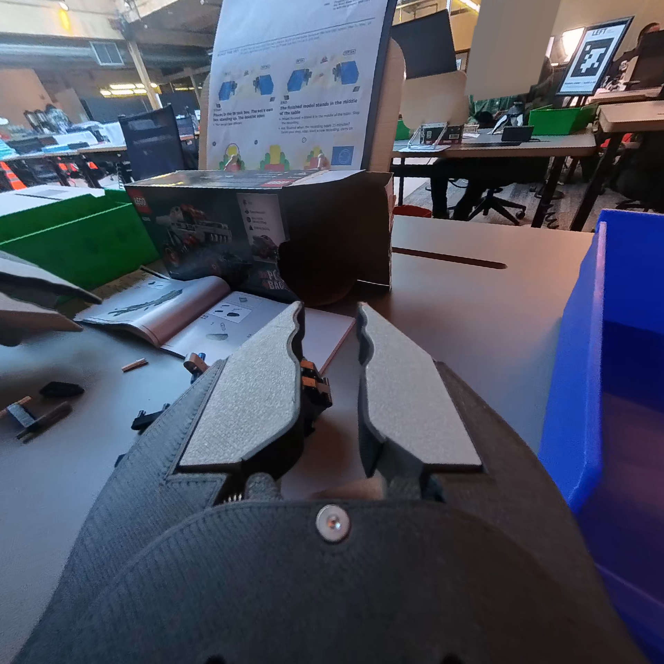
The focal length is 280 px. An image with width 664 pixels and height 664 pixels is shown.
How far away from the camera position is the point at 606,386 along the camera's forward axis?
23.0 centimetres

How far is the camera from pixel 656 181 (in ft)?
4.596

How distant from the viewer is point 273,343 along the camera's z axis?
10.3cm

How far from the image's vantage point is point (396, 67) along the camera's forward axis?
336 millimetres

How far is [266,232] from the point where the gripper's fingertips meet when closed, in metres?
0.199

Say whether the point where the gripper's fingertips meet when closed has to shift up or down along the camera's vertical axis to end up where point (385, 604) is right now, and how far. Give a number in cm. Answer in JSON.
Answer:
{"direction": "down", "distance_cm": 5.4}

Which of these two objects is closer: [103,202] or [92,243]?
[92,243]

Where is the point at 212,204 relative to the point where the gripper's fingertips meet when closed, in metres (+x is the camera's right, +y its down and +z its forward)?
(-0.138, -0.134, 0.169)

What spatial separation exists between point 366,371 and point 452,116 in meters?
1.754

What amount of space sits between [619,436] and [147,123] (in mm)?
2094

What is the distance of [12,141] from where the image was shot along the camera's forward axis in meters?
3.920

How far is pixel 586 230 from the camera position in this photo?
2.013 meters

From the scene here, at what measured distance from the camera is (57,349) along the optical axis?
1.119ft

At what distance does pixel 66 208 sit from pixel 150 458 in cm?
72.3

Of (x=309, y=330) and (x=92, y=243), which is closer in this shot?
(x=309, y=330)

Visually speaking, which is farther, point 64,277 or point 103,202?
point 103,202

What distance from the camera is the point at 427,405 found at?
0.079 metres

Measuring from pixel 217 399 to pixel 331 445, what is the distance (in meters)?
0.153

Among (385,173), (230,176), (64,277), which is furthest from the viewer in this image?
(64,277)

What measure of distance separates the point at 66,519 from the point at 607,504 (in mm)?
347

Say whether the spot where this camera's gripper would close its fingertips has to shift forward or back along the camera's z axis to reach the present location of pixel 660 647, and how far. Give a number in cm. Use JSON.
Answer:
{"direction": "back", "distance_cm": 5.7}

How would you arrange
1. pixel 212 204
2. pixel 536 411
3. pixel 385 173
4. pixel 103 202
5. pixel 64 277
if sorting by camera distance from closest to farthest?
pixel 536 411
pixel 385 173
pixel 212 204
pixel 64 277
pixel 103 202

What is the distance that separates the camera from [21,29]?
4.437 meters

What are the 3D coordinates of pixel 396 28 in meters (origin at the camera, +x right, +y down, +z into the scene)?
(0.265, -1.248, 1.147)

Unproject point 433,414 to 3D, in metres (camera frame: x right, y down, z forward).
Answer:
(0.028, 0.022, 0.076)

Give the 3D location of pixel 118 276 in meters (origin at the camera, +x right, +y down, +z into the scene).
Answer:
(-0.370, -0.096, 0.481)

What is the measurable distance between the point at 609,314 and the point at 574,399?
0.771ft
